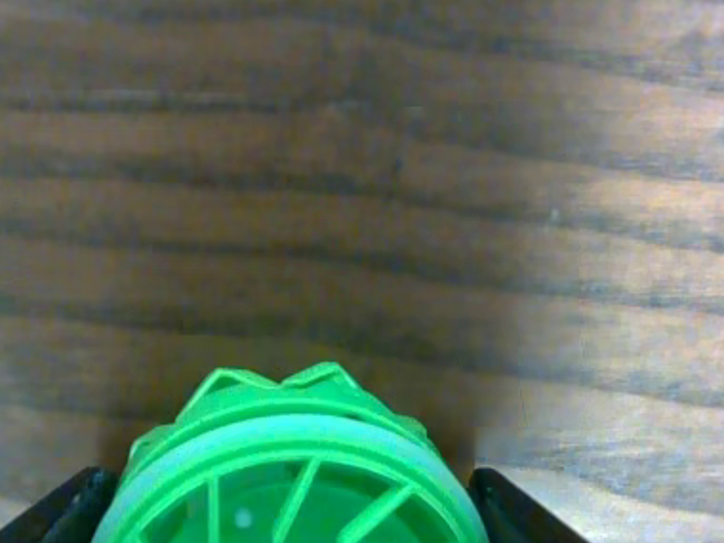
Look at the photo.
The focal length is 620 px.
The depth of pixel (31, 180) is 8.0 cm.
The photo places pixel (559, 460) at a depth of 10.4 cm.
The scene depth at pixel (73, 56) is 7.8 cm.
